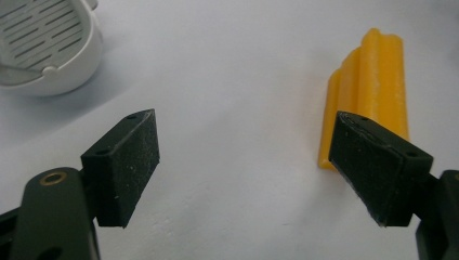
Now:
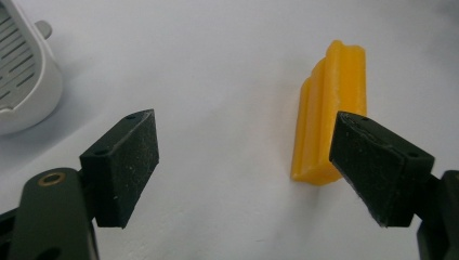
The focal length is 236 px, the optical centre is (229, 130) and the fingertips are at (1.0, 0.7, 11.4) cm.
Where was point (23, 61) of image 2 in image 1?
[68, 28]
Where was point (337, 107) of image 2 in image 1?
[376, 90]
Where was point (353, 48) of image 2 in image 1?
[390, 37]
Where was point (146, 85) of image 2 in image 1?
[177, 65]
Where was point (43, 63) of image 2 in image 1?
[91, 30]
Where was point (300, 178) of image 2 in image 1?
[328, 164]
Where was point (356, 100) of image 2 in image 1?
[395, 85]
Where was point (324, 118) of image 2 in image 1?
[361, 101]
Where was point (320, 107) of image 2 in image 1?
[356, 93]
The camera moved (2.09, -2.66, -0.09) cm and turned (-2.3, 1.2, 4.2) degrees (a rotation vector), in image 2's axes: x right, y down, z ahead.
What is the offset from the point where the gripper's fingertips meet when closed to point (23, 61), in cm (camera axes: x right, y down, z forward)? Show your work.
In image 1: (68, 28)
Lens distortion: small
With the camera's turn undone = (68, 28) rotated by (2.3, -1.2, -4.2) degrees = (50, 28)
Shift in y = 28 - 61 = -33 px
Pixels from centre = 28 - 130 = -102 px
Depth = (focal length * move down - pixels from centre * move ahead) / shift = (236 * (-2.66) - (-102) * (-0.09)) / (-33) = (-627.76 - 9.18) / (-33) = -636.94 / (-33) = 19.3 cm
Right of the camera: about -17.1 cm
Down from the camera: about -5.7 cm
Offset = (right, down, depth) - fingertips = (-17.1, -5.7, 19.3) - (1.0, 0.7, 11.4) = (-18.1, -6.4, 7.9) cm
Would closing now pinch that exact spot? no
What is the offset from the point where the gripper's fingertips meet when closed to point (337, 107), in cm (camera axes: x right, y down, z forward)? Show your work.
In image 1: (376, 90)
Lens distortion: small
With the camera's turn undone = (376, 90) rotated by (2.3, -1.2, -4.2) degrees = (367, 70)
Shift in y = 70 - 107 = -37 px
Pixels from centre = 70 - 130 = -60 px
Depth = (focal length * move down - pixels from centre * move ahead) / shift = (236 * (-2.66) - (-60) * (-0.09)) / (-37) = (-627.76 - 5.4) / (-37) = -633.16 / (-37) = 17.1 cm
Right of the camera = (x - centre x) * depth / focal length = (337 - 229) * 17.1 / 236 = 7.8 cm
Down from the camera = (y - centre y) * depth / focal length = (107 - 130) * 17.1 / 236 = -1.7 cm
Offset = (right, down, depth) - fingertips = (7.8, -1.7, 17.1) - (1.0, 0.7, 11.4) = (6.8, -2.4, 5.7) cm
Would closing now pinch that exact spot? no
